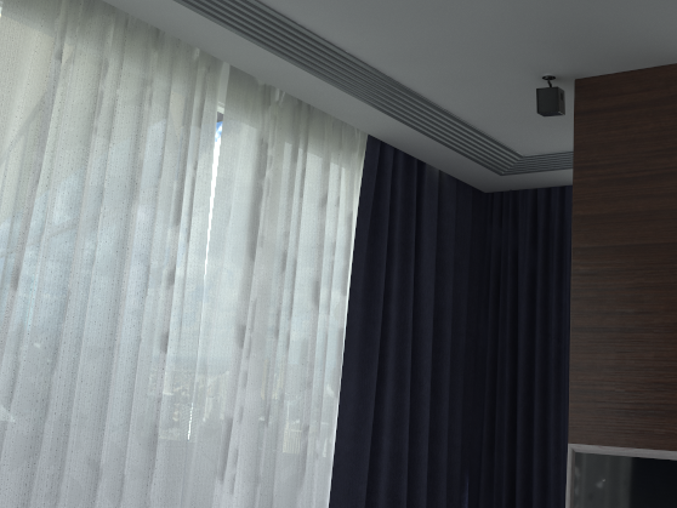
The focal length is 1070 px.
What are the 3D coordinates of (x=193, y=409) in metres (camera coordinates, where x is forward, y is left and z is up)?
(4.06, 0.55, -0.58)

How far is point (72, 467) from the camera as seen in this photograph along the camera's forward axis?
3.63m

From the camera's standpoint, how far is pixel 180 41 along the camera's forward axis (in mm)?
4072

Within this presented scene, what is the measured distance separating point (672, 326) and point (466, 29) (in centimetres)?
122

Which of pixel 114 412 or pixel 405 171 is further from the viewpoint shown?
pixel 405 171

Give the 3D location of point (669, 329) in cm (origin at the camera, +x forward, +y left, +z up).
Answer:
(375, -110, -24)

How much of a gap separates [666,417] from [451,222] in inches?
82.1

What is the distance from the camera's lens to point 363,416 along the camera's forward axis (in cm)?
490

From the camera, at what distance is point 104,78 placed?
3713mm

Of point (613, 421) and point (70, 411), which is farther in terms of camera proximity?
point (613, 421)

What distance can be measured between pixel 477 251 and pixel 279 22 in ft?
7.97

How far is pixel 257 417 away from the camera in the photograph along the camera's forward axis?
4346mm

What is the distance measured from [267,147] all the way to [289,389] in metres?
1.03

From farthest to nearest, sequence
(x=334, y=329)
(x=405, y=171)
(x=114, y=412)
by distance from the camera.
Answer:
(x=405, y=171)
(x=334, y=329)
(x=114, y=412)

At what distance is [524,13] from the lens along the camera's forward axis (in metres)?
3.58

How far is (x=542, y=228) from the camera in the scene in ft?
18.5

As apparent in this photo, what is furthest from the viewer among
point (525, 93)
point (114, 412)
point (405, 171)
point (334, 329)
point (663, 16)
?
point (405, 171)

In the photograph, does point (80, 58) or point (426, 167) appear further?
point (426, 167)

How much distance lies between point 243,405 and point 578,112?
5.62ft

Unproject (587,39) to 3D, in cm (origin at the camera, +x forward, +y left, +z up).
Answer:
(375, -86, 75)

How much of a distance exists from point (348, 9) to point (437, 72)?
65 cm

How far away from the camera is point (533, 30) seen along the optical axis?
3.71 meters

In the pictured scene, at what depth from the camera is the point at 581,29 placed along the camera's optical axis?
12.1 feet
